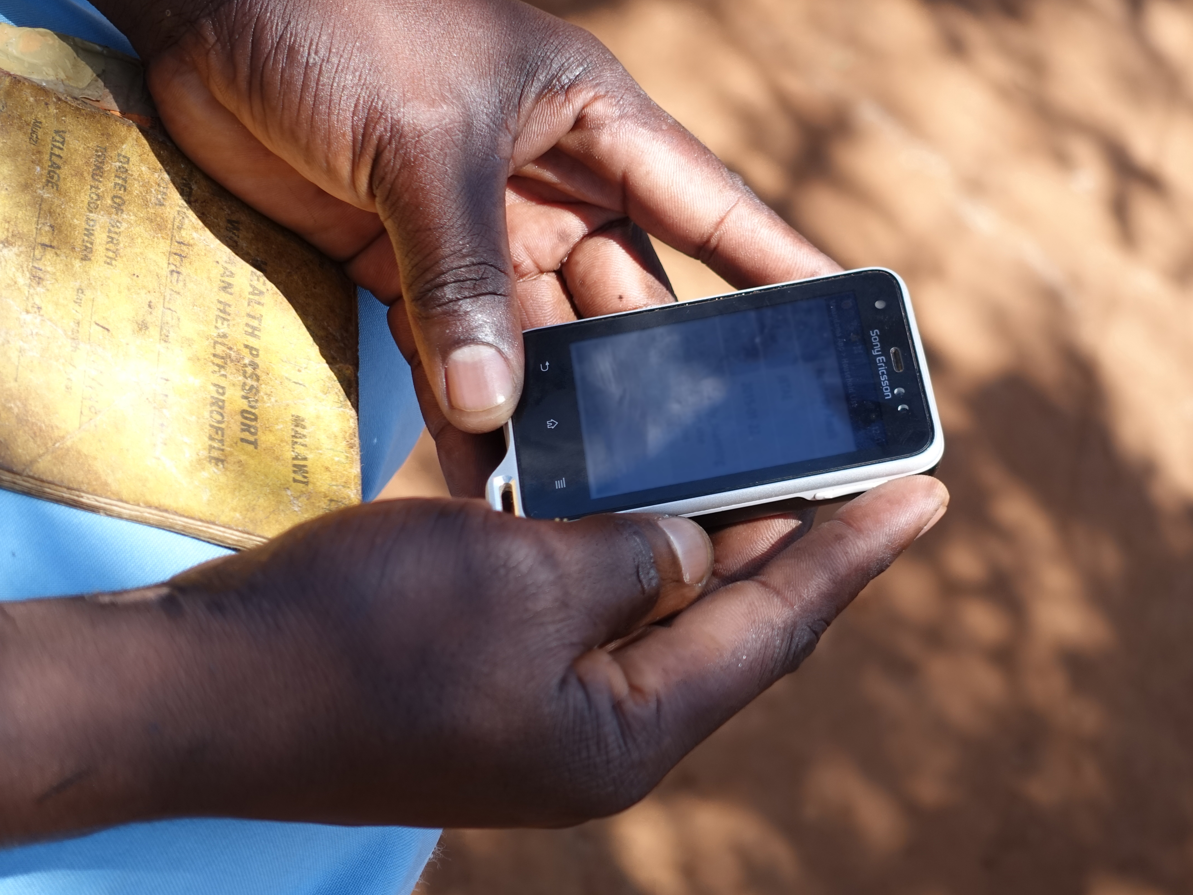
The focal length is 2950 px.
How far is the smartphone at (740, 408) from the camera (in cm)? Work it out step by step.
Edges: (485, 485), (935, 402)
Physical size parallel to the image plane ≈ 9.8 cm
Size in the image = √((935 − 485)² + (485 − 402)²) = 458 px
Distance = focal length × physical size ÷ size in the image = 2950 × 9.8 ÷ 458 = 63.1 cm
